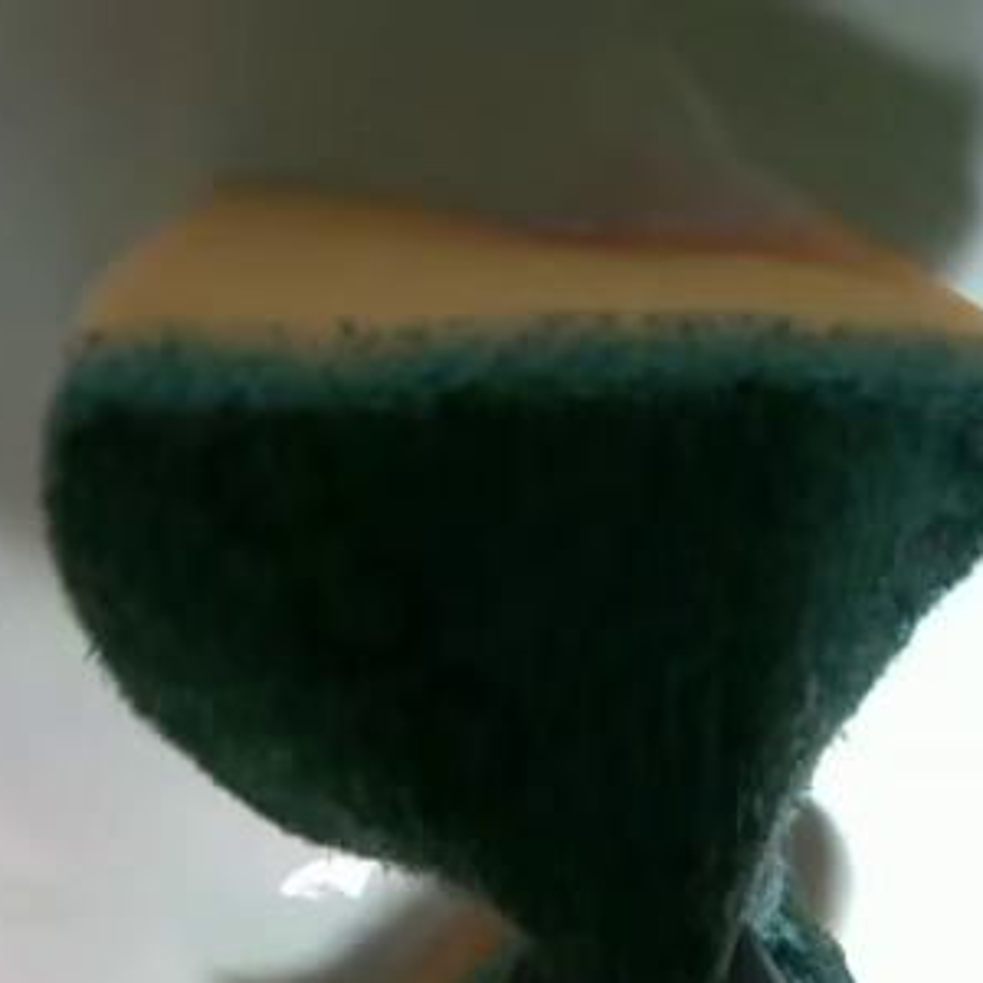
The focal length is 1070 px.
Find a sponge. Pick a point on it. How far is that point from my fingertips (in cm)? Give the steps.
Where the fingertips would meet: at (630, 968), depth ~ 9.5 cm
Sponge: at (525, 506), depth ~ 6.9 cm
Ahead = object depth - fingertip depth = 6.9 - 9.5 = -2.6 cm
Right of the fingertips ~ -0.6 cm
Down from the fingertips ~ -3.9 cm
Distance = sqrt(ahead**2 + right**2 + down**2) = sqrt((-2.6)**2 + (-0.6)**2 + (-3.9)**2) = 4.7 cm
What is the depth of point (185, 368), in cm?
7.3
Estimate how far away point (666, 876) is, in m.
0.073
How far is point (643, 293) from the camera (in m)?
0.083
